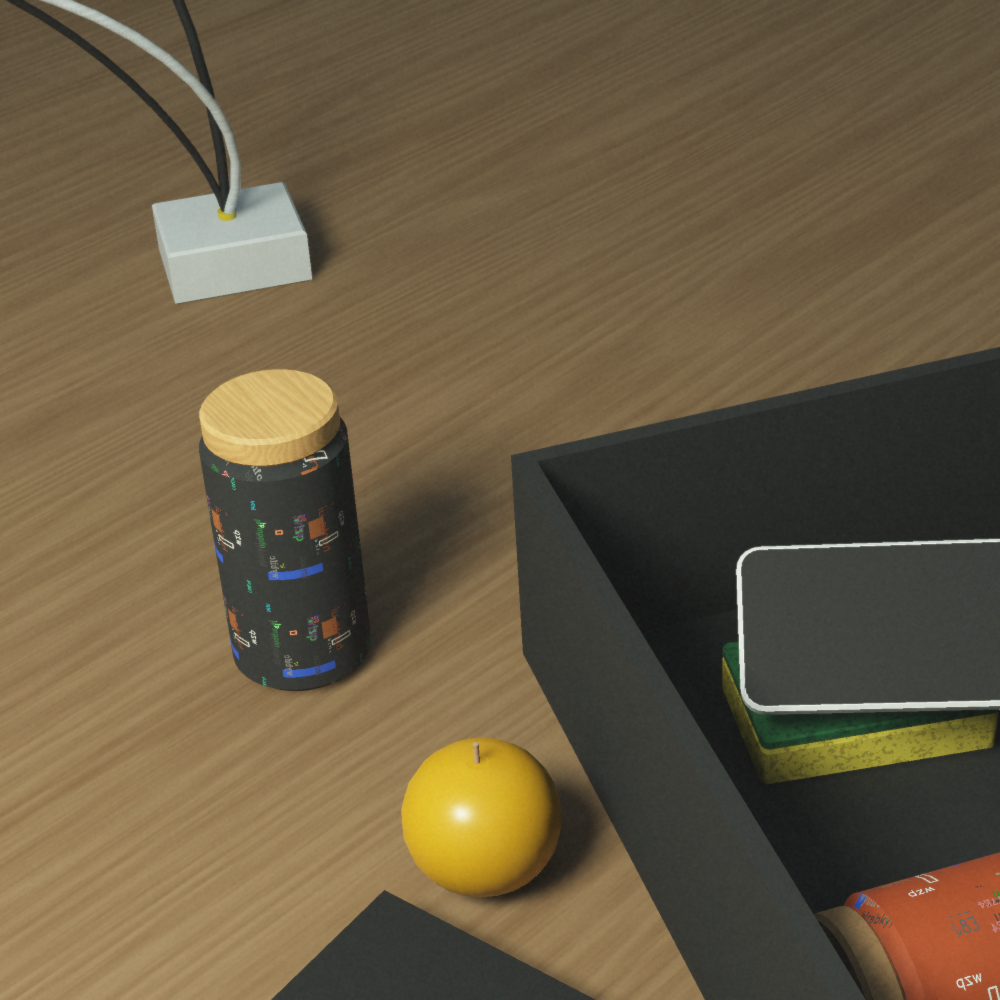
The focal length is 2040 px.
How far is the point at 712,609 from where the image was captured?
1.036 metres

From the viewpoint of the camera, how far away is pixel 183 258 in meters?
1.321

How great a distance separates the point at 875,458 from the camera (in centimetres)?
101.4

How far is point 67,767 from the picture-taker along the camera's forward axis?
0.974m

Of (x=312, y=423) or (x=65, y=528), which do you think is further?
(x=65, y=528)

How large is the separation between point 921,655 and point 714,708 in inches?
4.78

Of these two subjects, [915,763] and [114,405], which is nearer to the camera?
[915,763]

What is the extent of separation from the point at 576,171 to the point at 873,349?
1.039ft

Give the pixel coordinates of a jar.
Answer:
(285, 528)

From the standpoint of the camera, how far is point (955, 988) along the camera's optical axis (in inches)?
29.18

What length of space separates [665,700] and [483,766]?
0.098 meters

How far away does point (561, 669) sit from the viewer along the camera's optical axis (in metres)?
0.953

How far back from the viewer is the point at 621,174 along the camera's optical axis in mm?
1461

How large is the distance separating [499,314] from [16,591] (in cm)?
37.6

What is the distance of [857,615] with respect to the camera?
906 mm

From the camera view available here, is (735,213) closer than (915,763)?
No

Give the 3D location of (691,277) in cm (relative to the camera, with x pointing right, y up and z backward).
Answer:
(12.5, 14.5, -133.2)

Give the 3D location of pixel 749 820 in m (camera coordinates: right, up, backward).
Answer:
(0.092, -0.118, -0.750)
